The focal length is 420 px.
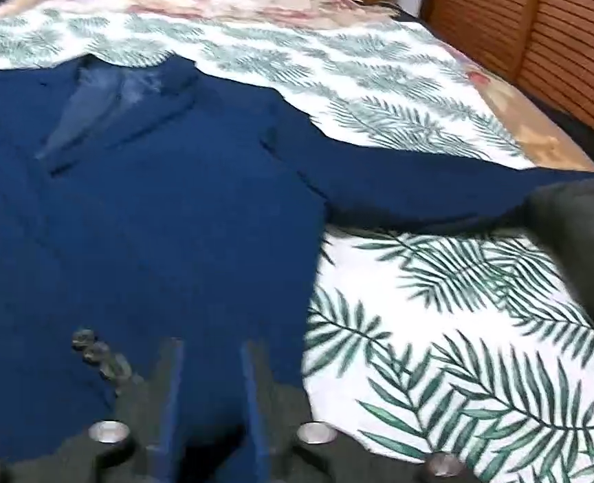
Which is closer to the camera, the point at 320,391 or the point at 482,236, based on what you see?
the point at 320,391

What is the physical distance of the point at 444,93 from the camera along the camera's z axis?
2.084ft

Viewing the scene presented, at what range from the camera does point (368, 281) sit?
294 mm

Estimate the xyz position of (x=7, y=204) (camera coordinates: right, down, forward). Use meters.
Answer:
(-0.208, -0.028, 0.258)

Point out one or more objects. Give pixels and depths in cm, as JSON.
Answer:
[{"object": "navy blue suit jacket", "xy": [9, 223], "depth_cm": 24.6}]

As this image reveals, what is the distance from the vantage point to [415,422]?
206 mm

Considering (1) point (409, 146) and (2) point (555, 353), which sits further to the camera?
(1) point (409, 146)

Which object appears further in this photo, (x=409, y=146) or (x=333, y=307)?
(x=409, y=146)

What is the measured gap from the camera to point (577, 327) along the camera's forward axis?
28.1 cm

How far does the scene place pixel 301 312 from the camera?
0.24 m

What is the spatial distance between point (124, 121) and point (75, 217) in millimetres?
169

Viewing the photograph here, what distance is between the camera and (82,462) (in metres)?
0.06

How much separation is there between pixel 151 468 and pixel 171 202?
0.810ft

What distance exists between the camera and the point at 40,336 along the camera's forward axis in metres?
0.19

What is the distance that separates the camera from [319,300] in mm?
265

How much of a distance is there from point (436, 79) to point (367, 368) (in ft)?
1.97

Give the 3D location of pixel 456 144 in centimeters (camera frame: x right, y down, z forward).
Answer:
(20.8, -12.1, 51.5)

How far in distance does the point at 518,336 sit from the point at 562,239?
0.12 metres
